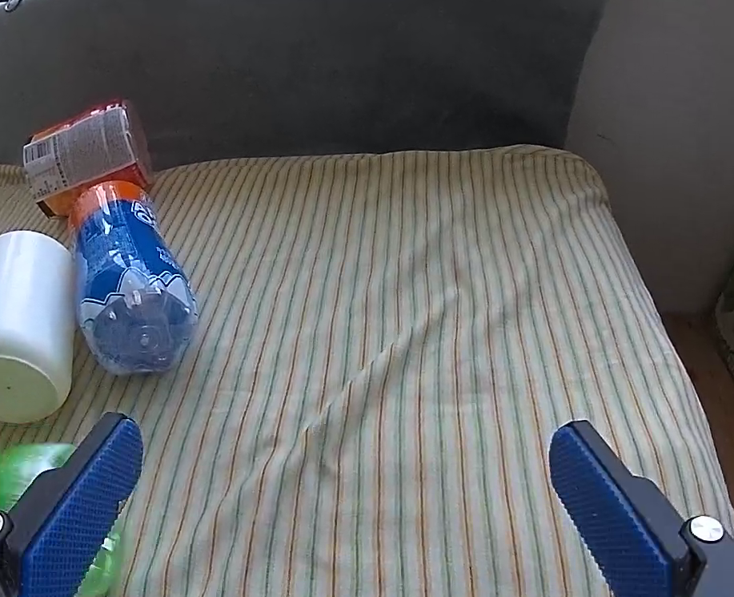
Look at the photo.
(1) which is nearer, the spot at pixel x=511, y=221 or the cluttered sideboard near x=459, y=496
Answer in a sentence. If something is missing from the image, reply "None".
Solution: None
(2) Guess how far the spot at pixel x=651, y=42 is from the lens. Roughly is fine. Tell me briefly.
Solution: 35 cm from the camera.
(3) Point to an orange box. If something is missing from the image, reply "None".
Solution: x=91, y=156
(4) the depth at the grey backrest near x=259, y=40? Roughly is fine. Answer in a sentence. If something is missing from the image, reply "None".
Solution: The depth is 39 cm.
